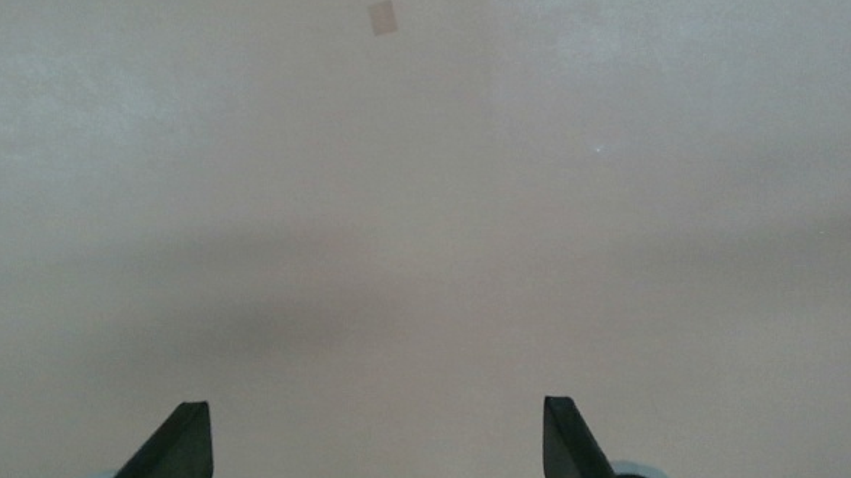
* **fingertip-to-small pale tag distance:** 44.3 cm.
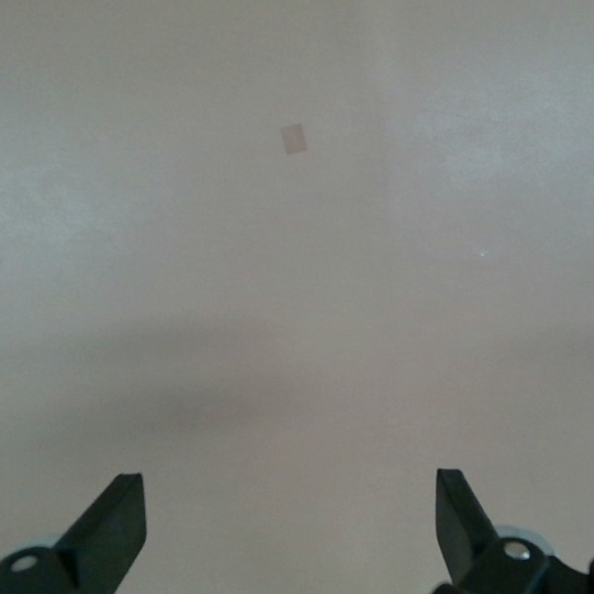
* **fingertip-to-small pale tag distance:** 44.2 cm.
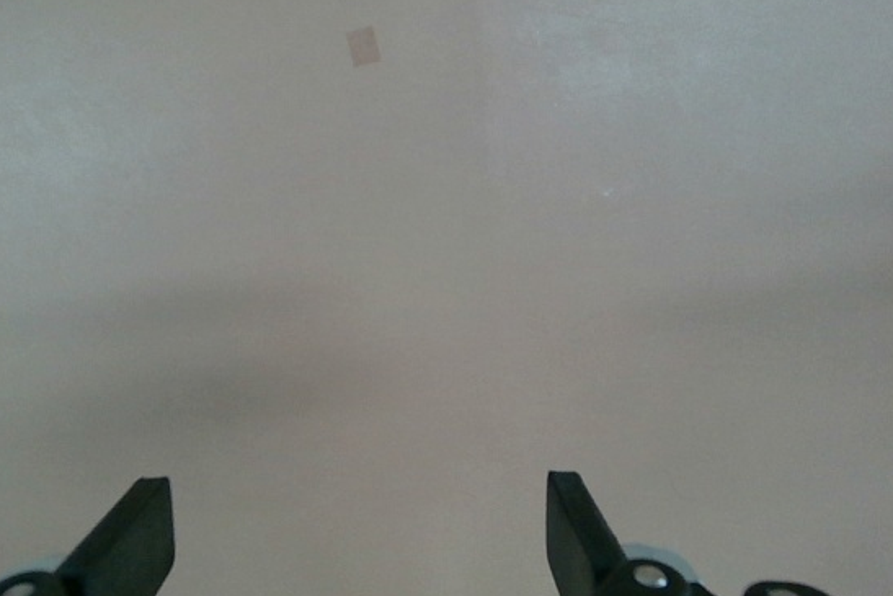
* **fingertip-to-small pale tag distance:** 44.1 cm.
